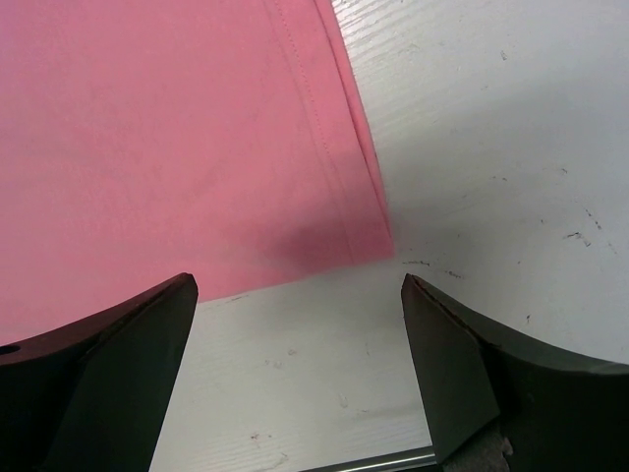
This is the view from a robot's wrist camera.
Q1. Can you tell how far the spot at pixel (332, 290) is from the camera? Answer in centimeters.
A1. The spot at pixel (332, 290) sits about 23.7 centimeters away.

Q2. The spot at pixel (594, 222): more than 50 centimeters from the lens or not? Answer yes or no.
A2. No

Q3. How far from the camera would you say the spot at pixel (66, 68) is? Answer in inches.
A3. Looks like 8.1 inches.

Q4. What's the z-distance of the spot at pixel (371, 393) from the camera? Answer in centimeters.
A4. Maybe 26.4 centimeters.

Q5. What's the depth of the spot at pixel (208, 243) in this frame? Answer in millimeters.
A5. The depth is 235 millimeters.

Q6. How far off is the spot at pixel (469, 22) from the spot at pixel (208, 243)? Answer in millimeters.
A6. I'd say 180 millimeters.

